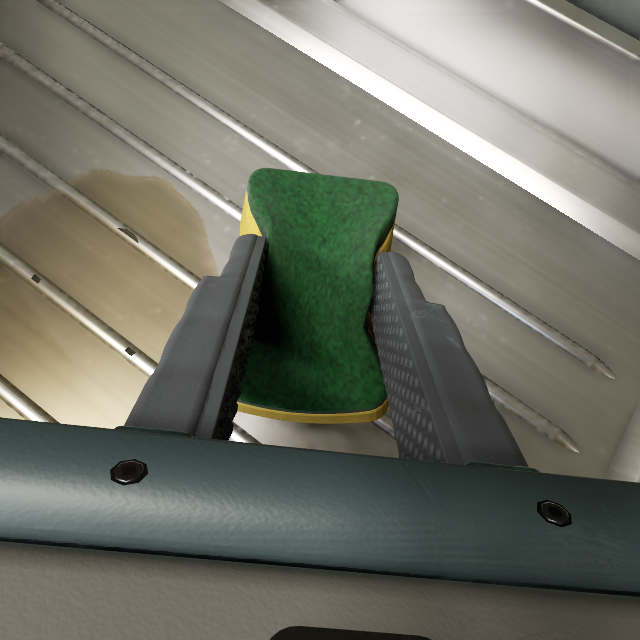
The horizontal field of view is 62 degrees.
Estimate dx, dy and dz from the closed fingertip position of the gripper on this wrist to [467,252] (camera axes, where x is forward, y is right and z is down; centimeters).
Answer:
(7.8, 7.9, -1.8)

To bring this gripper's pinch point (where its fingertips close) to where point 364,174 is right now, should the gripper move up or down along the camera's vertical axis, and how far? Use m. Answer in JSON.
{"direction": "up", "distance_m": 0.063}

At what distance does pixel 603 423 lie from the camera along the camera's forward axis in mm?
255

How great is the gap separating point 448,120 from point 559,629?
0.30 meters

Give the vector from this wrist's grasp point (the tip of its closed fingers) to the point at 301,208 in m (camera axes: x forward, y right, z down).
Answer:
(0.002, -0.007, -0.025)

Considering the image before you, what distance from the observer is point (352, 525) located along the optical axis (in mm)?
68

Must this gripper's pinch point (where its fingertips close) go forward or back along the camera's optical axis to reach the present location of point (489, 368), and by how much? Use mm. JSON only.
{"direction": "forward", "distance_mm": 53}

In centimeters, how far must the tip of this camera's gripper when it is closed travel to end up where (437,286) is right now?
9.1

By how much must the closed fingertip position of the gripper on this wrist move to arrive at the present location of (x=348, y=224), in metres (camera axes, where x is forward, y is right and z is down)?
(0.002, 0.011, -0.019)

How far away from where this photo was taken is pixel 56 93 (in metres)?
0.30

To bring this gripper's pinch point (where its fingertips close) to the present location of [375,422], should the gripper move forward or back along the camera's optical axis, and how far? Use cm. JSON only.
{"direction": "forward", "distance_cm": 3.4}

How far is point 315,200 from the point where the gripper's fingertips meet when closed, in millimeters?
30

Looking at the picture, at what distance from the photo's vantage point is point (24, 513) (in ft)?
0.20

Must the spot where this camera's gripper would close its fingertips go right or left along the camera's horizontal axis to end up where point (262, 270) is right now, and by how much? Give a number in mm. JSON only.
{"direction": "left", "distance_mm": 20}

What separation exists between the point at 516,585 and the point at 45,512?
2.27 inches

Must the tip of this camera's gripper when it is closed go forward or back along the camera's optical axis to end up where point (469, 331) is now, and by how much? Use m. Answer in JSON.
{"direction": "forward", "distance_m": 0.059}

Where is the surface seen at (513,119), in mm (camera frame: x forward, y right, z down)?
(319, 116, -120)

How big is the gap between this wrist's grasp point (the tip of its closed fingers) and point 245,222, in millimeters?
38

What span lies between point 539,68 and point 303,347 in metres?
0.22

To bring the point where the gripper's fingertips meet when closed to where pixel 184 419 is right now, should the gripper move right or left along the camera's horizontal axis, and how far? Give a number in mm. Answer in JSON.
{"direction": "left", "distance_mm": 25}
